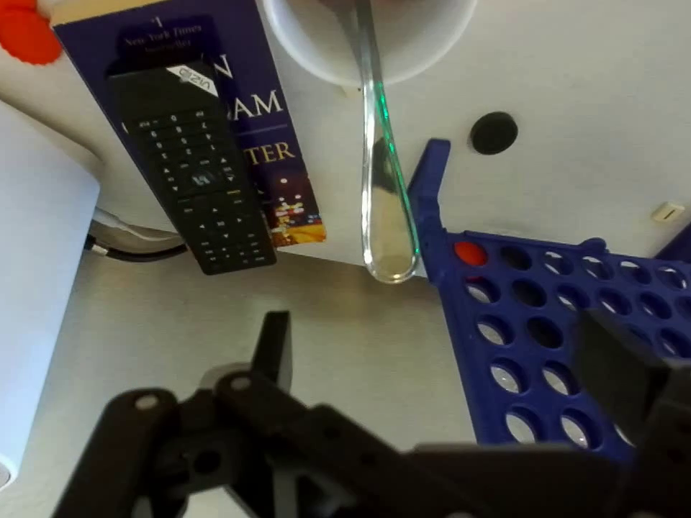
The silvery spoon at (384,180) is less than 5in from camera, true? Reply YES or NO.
NO
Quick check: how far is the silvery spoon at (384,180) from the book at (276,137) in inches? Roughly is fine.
around 5in
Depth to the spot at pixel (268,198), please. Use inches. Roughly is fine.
around 14in
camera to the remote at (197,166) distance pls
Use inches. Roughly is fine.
around 12in
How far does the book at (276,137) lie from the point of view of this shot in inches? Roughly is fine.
around 13in
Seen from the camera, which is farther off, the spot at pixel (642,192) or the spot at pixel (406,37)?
the spot at pixel (642,192)
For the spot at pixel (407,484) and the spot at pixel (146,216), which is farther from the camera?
the spot at pixel (146,216)
